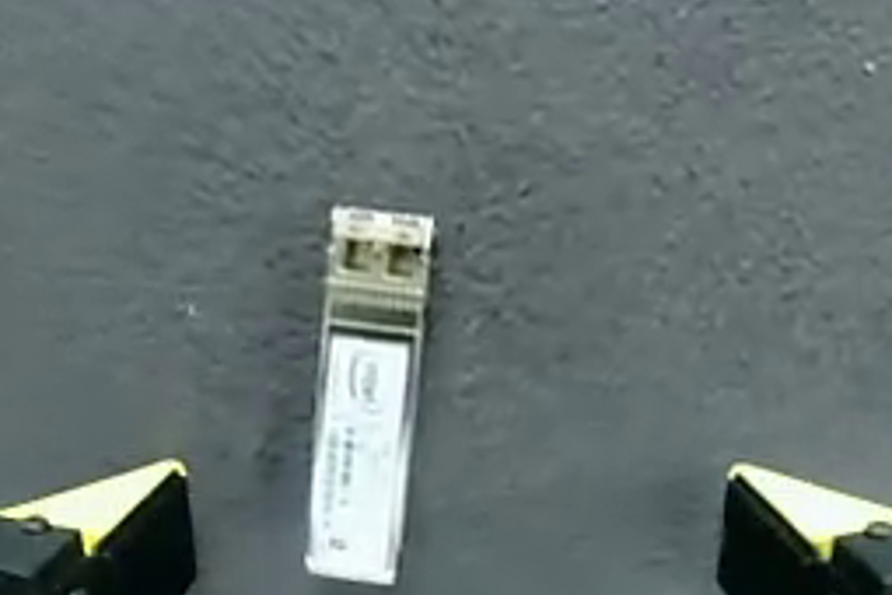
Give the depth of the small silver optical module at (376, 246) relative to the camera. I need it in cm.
The small silver optical module at (376, 246) sits about 10.0 centimetres away.
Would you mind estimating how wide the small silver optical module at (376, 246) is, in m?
Close to 0.013 metres.
